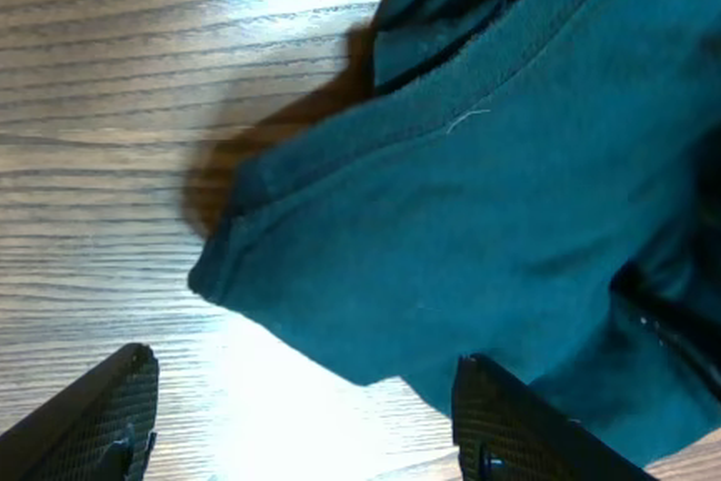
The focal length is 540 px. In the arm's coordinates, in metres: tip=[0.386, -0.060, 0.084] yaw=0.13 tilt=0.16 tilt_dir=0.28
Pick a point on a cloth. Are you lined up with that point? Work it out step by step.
Cloth: at (610, 45)
Going straight down, the gripper lands at: (269, 200)
Offset right in the picture ≈ 0.102 m
Offset up in the picture ≈ 0.041 m
Picture right, in the arm's axes = (cos(yaw), sin(yaw)) = (cos(0.13), sin(0.13)) = (0.992, 0.130)
Picture up, in the arm's axes = (-sin(yaw), cos(yaw)) = (-0.130, 0.992)
Move = offset right · picture right + offset up · picture up = 0.102 · (0.992, 0.130) + 0.041 · (-0.130, 0.992) = (0.096, 0.054) m
Goal = tip + move = (0.386, -0.060) + (0.096, 0.054) = (0.482, -0.006) m
Distance to move = √(0.096² + 0.054²) = 0.110 m
Lined up (within 0.02 m)? 0.110 ≥ 0.02, so no
